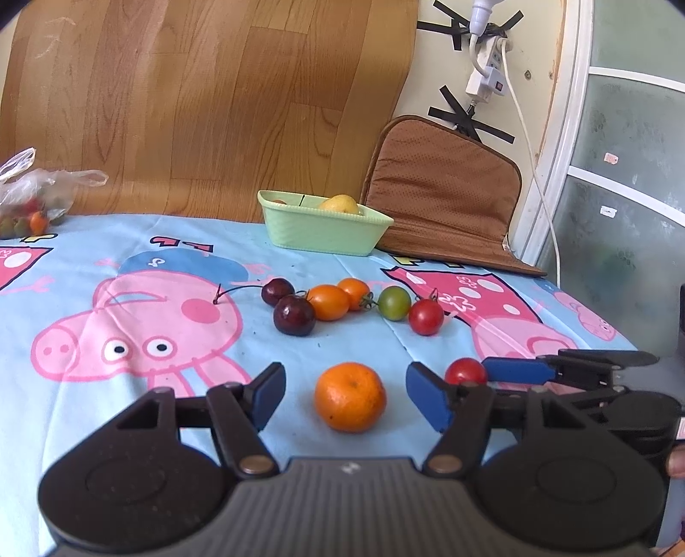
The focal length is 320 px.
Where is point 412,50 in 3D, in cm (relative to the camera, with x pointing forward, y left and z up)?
(41.1, -10.4, 40.7)

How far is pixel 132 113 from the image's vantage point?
350mm

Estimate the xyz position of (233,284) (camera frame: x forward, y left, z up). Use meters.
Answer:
(0.267, 0.103, 0.009)

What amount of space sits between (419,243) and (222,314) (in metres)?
0.363

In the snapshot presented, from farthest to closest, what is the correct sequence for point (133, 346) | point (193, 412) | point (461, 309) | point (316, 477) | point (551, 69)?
point (551, 69) > point (461, 309) > point (133, 346) > point (193, 412) > point (316, 477)

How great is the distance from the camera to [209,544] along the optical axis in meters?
0.035

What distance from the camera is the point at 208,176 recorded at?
1.486ft

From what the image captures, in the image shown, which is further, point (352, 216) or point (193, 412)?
point (352, 216)

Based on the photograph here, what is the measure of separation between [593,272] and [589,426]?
2.184 ft

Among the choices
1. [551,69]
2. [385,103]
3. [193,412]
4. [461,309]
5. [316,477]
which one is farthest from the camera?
[551,69]

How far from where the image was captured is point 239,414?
0.257 ft

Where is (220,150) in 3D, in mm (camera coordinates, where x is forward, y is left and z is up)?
(437, 205, 227)

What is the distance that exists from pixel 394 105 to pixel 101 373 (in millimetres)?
544

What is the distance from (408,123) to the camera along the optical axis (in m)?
0.498

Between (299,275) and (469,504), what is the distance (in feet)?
0.924

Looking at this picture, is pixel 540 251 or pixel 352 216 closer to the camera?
pixel 352 216

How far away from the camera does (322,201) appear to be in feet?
1.679

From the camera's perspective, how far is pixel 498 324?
0.309 metres

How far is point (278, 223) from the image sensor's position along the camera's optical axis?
35.9cm

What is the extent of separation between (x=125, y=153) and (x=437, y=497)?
1.861 feet

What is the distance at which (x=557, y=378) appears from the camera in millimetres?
184

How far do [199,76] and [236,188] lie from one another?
0.202 metres
